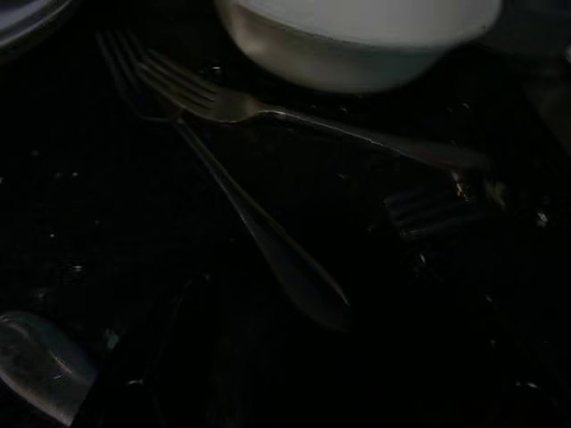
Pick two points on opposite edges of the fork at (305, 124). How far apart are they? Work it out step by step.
Actual span ~ 16.4 cm
Edges: (138, 72), (453, 170)
Span in the image = sqrt((453 - 138)**2 + (170 - 72)**2) = 330 px
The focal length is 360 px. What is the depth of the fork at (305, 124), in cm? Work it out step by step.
Distance = focal length * actual span / span in the image = 360 * 16.4 / 330 = 17.9 cm
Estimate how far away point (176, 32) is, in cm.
20.3
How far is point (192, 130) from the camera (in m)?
0.17
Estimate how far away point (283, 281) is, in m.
0.12
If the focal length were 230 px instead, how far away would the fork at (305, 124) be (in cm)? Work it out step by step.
Distance = focal length * actual span / span in the image = 230 * 16.4 / 330 = 11.4 cm
